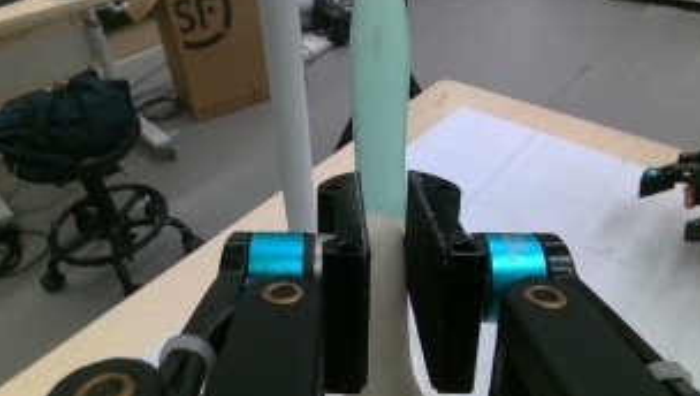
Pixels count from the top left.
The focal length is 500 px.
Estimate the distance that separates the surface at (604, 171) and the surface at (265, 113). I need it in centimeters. It comes to 159.1 centimeters.
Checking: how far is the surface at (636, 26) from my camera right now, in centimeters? It's about 265.1 centimeters away.
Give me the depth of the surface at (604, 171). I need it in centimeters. 67.4 centimeters from the camera.
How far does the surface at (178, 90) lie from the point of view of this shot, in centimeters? 206.5 centimeters or so.
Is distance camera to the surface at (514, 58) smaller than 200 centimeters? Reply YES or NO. NO.
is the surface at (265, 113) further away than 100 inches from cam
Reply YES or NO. NO.
